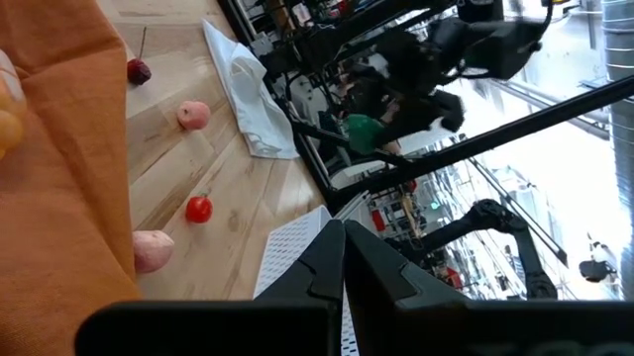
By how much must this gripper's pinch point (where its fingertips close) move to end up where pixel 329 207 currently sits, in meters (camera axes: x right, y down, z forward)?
(0.015, 0.048, 0.712)

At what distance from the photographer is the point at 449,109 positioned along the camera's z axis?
432 millimetres

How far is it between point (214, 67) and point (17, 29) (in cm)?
29.5

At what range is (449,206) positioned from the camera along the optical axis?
3.97 meters

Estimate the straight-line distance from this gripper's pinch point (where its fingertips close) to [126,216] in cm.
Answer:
15.5

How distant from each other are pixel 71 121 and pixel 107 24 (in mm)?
87

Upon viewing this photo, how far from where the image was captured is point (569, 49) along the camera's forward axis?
2.75 metres

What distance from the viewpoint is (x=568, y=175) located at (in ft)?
10.27

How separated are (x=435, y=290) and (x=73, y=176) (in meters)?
0.21

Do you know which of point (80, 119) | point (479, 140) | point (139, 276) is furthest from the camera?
point (479, 140)

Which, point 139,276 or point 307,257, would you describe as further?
point 139,276

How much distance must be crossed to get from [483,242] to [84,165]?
433.3 cm

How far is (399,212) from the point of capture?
356.3 centimetres

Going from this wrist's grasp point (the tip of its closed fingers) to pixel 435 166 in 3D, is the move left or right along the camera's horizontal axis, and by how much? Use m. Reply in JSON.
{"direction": "right", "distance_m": 0.266}

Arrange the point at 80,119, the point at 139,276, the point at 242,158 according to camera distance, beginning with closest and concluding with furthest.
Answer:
the point at 80,119
the point at 139,276
the point at 242,158

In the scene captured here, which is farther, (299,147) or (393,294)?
(299,147)

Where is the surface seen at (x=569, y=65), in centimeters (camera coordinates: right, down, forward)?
(219.7, -101.6, 279.3)

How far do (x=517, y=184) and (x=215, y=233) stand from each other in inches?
171.56

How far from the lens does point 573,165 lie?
3.03 m

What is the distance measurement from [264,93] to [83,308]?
20.07 inches

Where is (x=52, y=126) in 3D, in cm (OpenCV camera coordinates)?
(-15.9, -3.3, 18.9)

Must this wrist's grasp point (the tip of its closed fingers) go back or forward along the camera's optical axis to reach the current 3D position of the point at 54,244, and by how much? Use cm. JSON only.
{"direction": "forward", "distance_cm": 4.6}

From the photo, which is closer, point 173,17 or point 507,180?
point 173,17

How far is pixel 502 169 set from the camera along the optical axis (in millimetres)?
3986

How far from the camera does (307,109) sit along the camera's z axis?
754 millimetres

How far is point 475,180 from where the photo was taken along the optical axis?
3.97 m

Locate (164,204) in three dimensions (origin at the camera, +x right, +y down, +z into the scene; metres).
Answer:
(-0.135, 0.020, 0.279)
